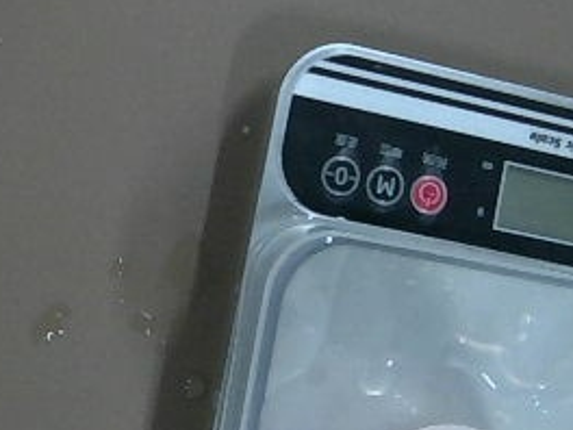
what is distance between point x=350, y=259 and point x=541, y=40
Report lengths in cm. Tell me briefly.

From point x=350, y=259 to point x=541, y=40 it is 11.4 cm.

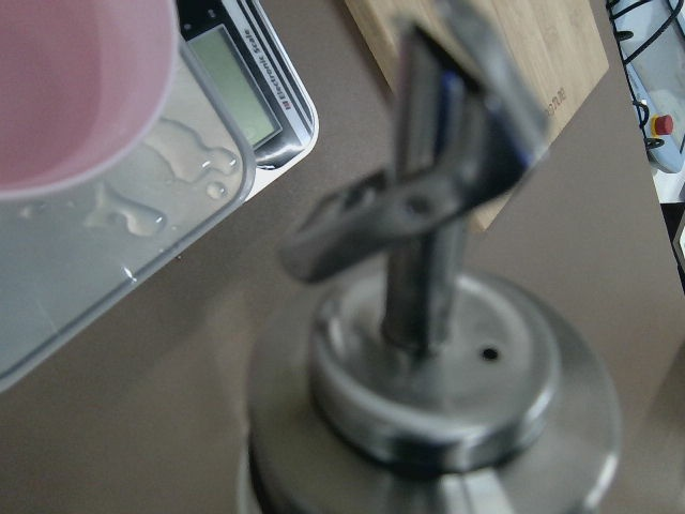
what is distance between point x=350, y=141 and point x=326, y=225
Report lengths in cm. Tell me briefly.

From point x=350, y=141 to point x=326, y=225 it is 19.1 cm.

